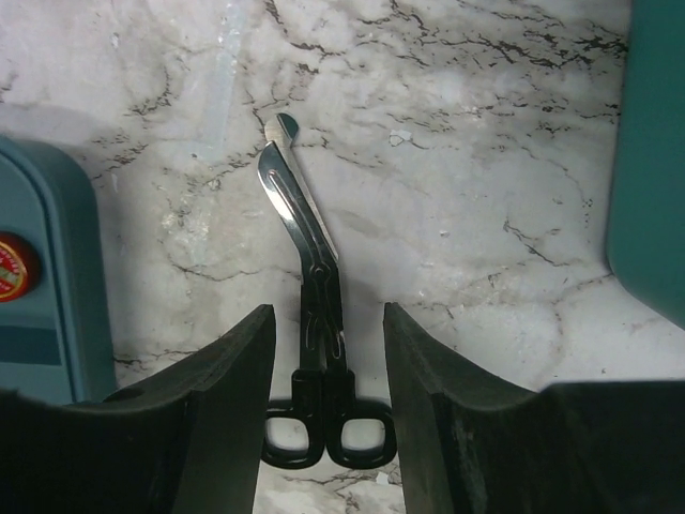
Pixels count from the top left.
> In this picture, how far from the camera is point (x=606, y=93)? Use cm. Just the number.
13.7
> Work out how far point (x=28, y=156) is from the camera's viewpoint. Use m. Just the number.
0.122
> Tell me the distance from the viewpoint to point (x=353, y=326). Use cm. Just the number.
16.5
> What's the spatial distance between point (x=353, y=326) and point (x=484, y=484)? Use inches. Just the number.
4.5
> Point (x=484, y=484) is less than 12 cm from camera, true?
yes
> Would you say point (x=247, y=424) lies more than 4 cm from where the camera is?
yes
